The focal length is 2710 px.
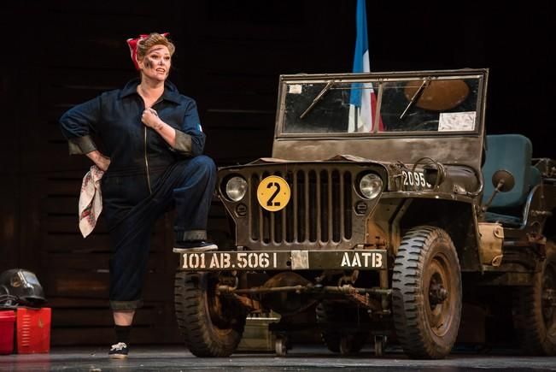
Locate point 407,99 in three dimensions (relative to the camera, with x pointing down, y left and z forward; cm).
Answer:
(-55, -82, 1720)

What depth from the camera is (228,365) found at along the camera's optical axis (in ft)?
43.7

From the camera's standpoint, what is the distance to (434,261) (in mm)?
14904

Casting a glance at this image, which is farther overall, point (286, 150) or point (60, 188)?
point (60, 188)

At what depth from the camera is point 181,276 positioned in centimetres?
1506

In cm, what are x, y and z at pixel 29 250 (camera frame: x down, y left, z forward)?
(56, 217, 2371)

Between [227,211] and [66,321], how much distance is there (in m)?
8.90

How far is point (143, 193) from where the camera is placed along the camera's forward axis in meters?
14.5

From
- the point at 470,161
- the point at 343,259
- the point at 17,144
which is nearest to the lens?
the point at 343,259

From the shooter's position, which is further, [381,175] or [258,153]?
[258,153]

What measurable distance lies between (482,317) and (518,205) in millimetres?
5403

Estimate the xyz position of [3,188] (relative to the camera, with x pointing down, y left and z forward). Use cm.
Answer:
(2, 237, 2347)

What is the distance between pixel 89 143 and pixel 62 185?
9.36 m

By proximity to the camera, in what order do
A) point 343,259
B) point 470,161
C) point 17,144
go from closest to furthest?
point 343,259, point 470,161, point 17,144

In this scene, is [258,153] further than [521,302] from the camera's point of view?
Yes

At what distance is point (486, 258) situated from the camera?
53.9 ft

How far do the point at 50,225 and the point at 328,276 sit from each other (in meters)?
9.17

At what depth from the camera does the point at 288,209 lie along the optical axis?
1505 cm

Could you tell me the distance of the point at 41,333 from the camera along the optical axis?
62.3ft

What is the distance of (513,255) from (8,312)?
3.50 m

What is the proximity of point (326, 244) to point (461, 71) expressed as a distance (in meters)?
2.87

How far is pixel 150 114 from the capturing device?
14279 mm

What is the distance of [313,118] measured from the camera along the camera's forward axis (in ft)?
57.4
